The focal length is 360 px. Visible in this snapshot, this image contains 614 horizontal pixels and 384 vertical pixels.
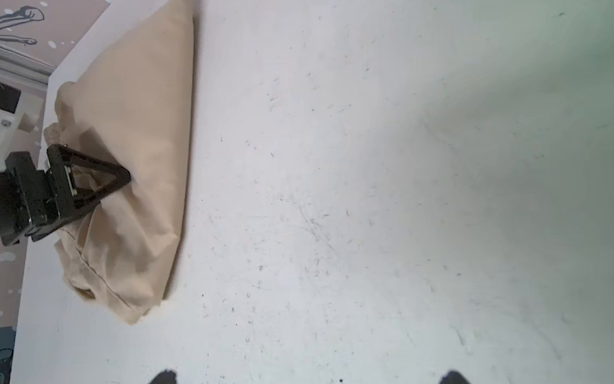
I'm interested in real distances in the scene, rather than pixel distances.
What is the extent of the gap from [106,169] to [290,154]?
220 mm

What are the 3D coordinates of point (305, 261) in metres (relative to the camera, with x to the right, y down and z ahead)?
(-0.001, 0.043, 0.238)

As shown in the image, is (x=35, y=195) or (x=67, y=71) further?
(x=67, y=71)

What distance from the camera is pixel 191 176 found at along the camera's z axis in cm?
33.6

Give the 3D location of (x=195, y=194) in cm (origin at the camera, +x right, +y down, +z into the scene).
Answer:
(-10.2, 0.1, 32.9)

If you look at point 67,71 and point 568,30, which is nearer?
point 568,30

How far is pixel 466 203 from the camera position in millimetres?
180

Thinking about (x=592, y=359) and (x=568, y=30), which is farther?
(x=568, y=30)

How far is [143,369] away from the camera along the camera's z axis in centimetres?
33.8

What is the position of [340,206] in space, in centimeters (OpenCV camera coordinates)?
(2.1, 0.8, 22.7)

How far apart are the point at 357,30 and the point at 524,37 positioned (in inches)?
4.04

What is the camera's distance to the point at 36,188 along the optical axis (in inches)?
12.86

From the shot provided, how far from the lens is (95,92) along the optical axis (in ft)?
1.359

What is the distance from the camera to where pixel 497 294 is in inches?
6.51

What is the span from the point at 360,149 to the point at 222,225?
0.136m

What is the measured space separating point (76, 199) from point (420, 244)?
314 millimetres

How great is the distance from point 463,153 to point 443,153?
0.034ft

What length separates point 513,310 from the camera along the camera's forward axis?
0.160 m

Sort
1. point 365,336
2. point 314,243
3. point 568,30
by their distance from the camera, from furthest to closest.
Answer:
1. point 314,243
2. point 365,336
3. point 568,30

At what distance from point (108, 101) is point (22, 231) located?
0.147m

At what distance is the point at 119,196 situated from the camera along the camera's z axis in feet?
1.219

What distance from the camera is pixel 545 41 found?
0.548 ft

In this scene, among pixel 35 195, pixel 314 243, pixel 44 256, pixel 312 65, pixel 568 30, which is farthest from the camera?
pixel 44 256
